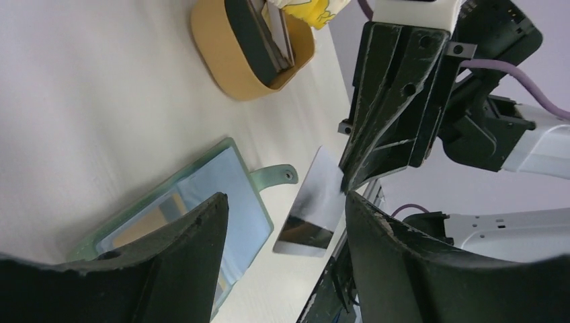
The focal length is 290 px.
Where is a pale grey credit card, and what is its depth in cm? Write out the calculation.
Location: (315, 213)
Opposite edges: (297, 254), (337, 164)
Size in the image = √((337 - 297)² + (254 - 164)²) = 98 px
Actual size ≈ 5.6 cm
Depth = focal length · actual size / size in the image = 290 · 5.6 / 98 = 16.6 cm
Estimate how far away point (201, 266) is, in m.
0.10
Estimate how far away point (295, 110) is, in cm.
40.1
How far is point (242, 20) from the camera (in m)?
0.27
